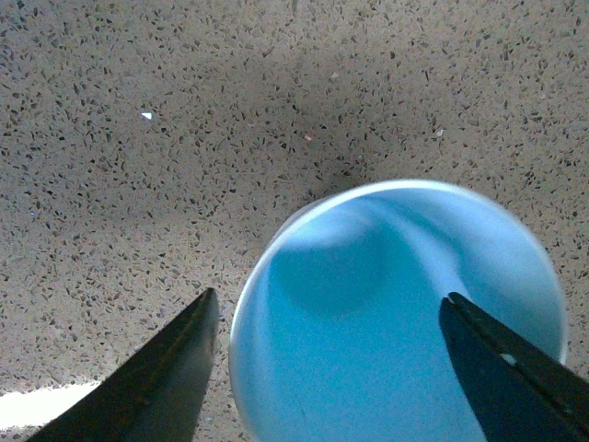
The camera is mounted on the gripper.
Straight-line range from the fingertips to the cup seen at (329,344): 2 in.
